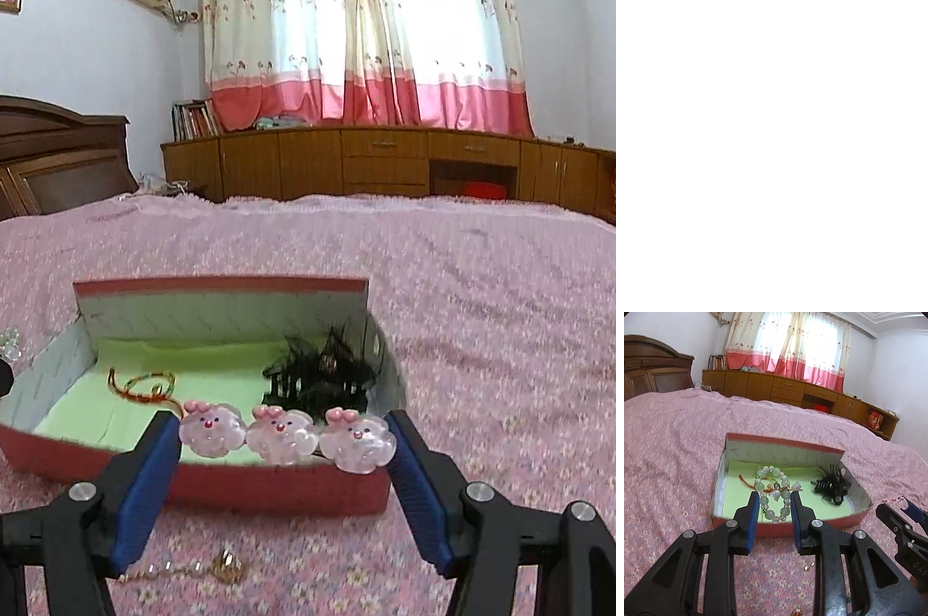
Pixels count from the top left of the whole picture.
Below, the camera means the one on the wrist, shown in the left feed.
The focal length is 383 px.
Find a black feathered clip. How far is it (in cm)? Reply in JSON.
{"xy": [313, 380], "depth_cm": 26.1}
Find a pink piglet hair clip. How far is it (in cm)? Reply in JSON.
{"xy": [286, 438], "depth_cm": 10.6}
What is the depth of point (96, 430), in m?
0.264
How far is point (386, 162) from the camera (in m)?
2.017
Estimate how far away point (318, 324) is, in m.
0.313
